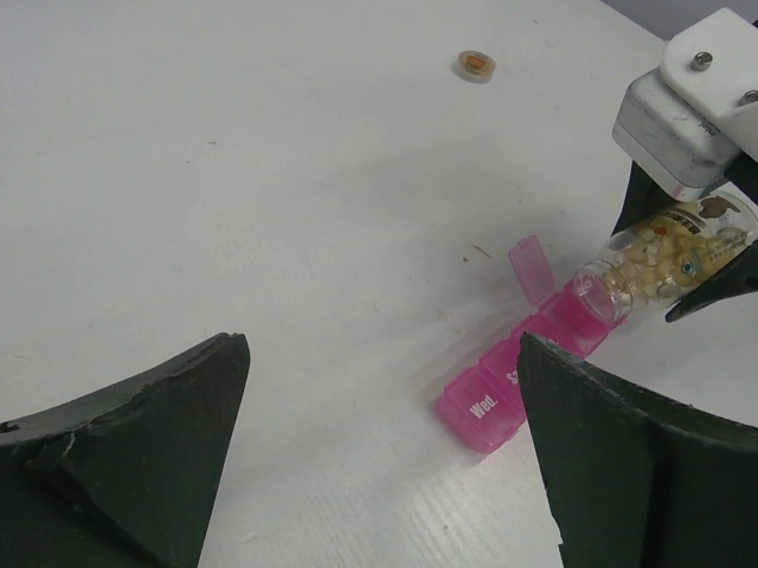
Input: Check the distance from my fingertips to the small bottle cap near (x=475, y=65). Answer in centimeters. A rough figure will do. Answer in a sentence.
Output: The gap is 41 cm.
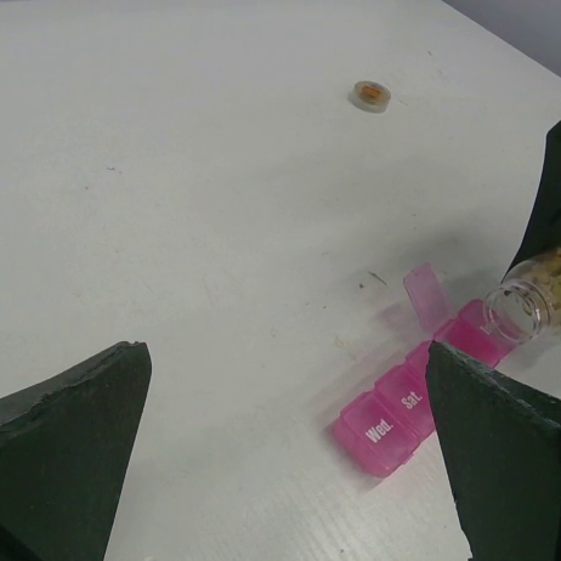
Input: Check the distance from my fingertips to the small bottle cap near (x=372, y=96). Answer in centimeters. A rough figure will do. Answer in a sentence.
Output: The gap is 41 cm.
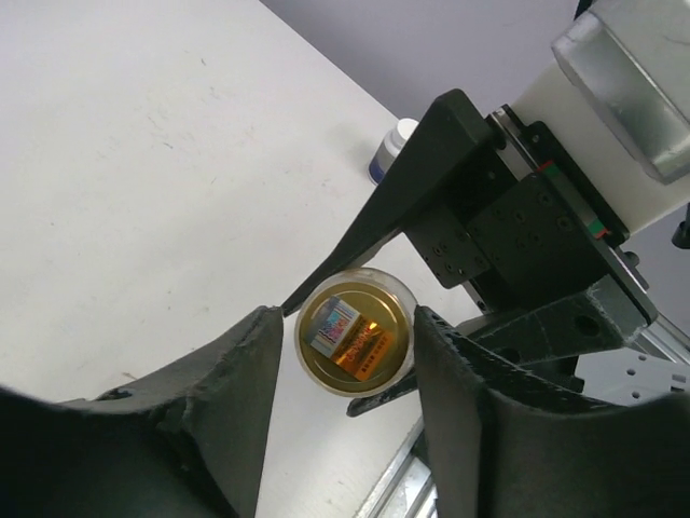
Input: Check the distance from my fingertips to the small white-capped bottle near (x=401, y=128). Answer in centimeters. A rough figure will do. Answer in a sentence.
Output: The gap is 40 cm.
